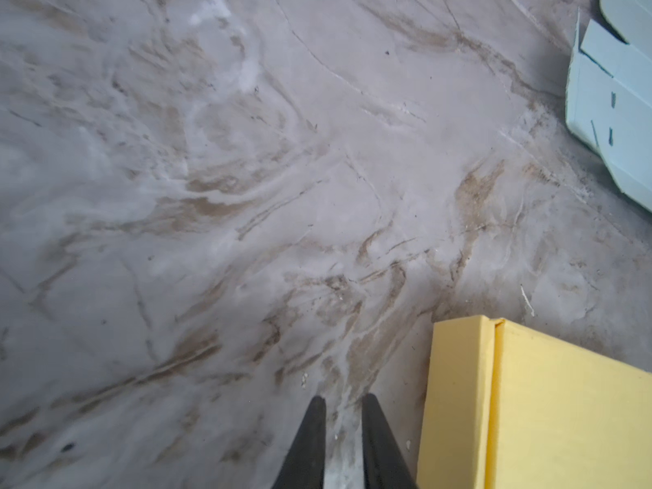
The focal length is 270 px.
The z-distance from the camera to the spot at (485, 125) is 20 cm.
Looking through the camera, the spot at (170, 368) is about 12 cm away.
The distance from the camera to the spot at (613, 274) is 19 cm.
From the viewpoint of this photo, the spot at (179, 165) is 14 cm away.
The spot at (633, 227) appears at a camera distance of 21 cm.
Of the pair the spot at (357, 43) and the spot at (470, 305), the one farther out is the spot at (357, 43).
